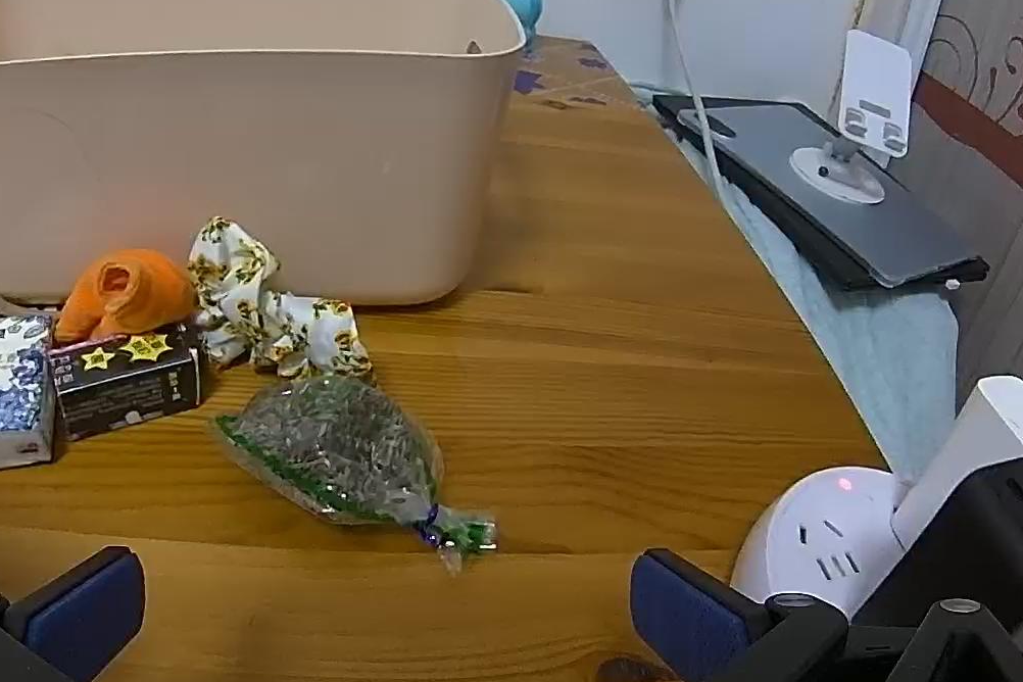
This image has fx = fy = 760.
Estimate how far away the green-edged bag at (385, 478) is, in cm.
23.8
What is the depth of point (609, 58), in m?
0.730
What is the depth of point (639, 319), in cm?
33.9
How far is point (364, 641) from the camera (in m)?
0.206
